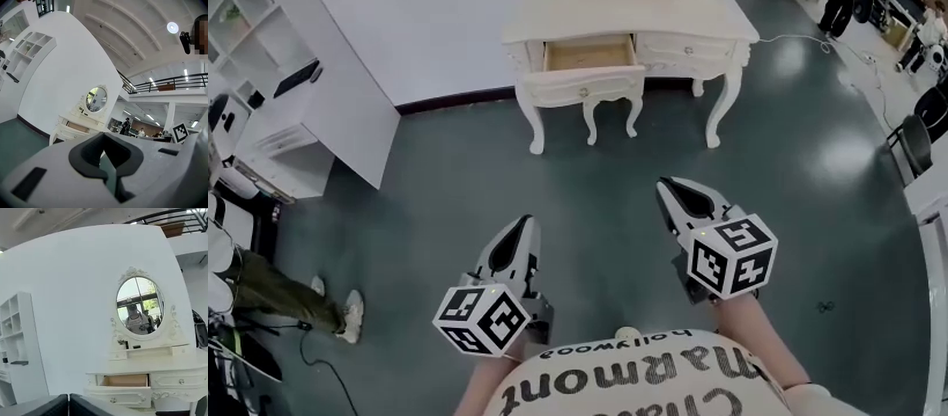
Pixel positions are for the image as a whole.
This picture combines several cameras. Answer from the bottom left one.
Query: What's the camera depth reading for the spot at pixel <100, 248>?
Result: 4.5 ft
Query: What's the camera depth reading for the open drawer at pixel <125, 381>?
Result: 2.7 ft
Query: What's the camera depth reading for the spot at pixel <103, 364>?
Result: 3.3 ft
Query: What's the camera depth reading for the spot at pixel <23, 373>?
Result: 3.8 ft
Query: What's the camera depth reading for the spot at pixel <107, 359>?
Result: 3.7 ft
